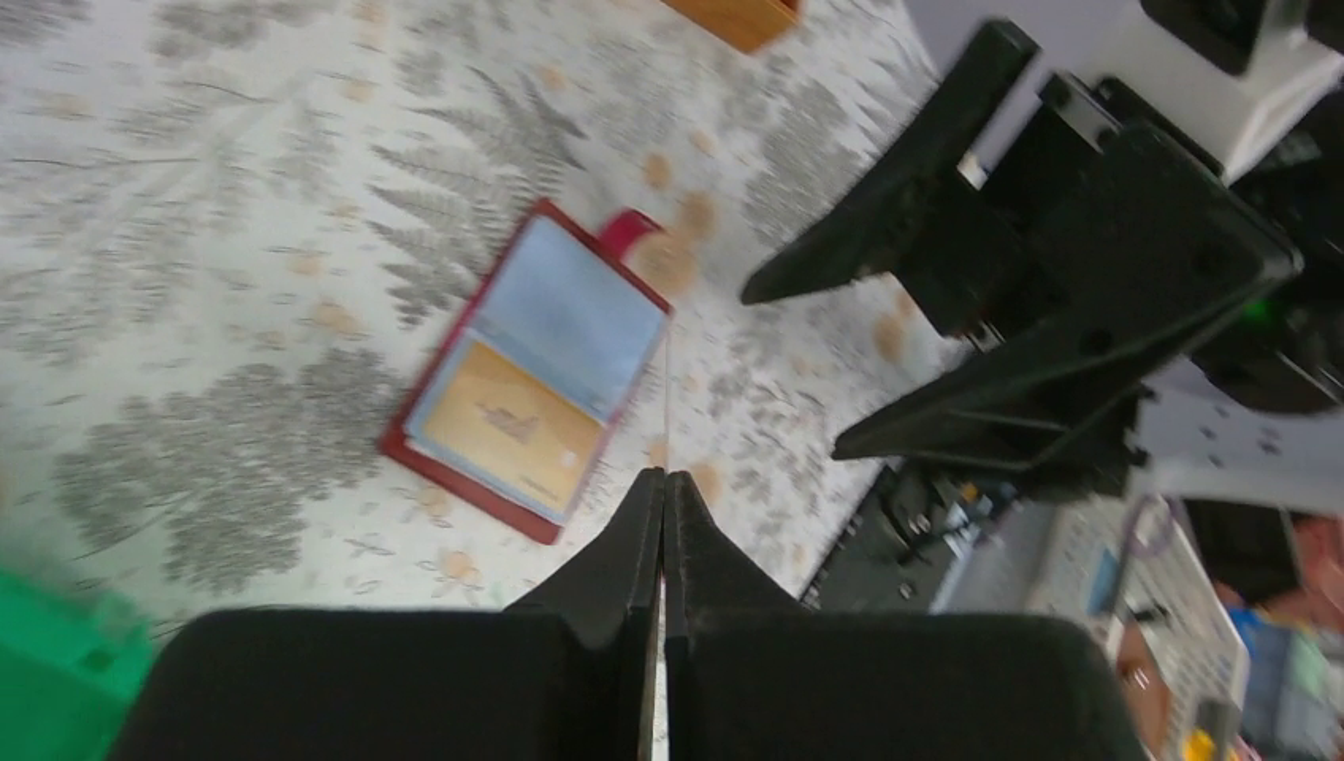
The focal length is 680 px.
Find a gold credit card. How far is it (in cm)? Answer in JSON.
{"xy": [501, 420], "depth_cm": 34.2}
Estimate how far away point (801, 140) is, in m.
0.505
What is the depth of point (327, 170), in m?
0.312
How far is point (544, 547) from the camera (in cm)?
36.4
